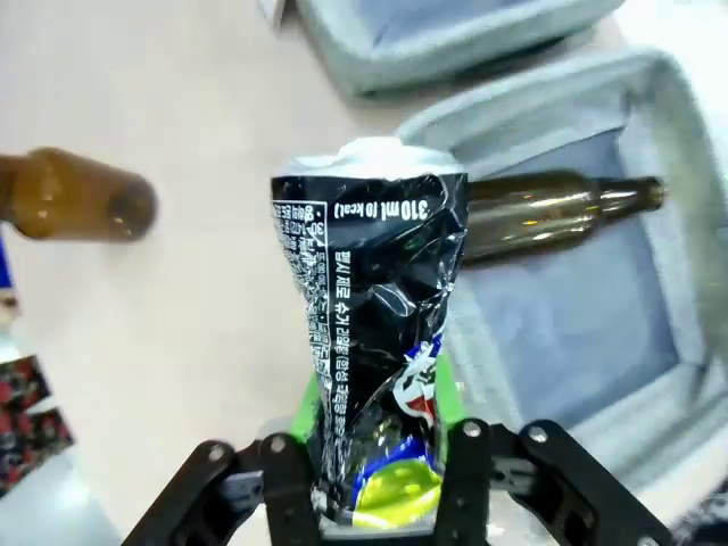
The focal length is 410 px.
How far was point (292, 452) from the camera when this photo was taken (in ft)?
0.331

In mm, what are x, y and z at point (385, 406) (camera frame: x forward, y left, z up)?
(113, -6, -36)

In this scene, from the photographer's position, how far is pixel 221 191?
0.277 m

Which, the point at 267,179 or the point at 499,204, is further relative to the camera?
the point at 267,179

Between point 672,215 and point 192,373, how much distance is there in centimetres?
39.8

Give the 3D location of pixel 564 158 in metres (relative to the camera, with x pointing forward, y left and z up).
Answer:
(0.267, -0.146, 0.088)

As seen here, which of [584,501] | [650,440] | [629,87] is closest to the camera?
[584,501]

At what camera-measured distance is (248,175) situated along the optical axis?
0.276m

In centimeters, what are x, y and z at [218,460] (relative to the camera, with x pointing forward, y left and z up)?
(9.9, 3.9, -4.8)

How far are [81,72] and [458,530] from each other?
15.93 inches

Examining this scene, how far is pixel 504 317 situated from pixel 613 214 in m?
0.105

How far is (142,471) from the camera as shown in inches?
11.63

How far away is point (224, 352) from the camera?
28.7cm

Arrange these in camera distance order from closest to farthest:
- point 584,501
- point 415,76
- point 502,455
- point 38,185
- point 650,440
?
1. point 584,501
2. point 502,455
3. point 38,185
4. point 415,76
5. point 650,440

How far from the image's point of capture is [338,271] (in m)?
0.099

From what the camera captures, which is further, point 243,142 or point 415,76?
point 243,142

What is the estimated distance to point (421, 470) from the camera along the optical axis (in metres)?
0.116

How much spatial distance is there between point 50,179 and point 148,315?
14.5 cm

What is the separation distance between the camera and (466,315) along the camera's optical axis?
0.903ft

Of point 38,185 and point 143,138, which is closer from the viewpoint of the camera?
point 38,185

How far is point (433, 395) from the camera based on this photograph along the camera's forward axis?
4.62 inches

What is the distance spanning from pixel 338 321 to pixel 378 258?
0.020 metres

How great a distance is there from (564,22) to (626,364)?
256 millimetres
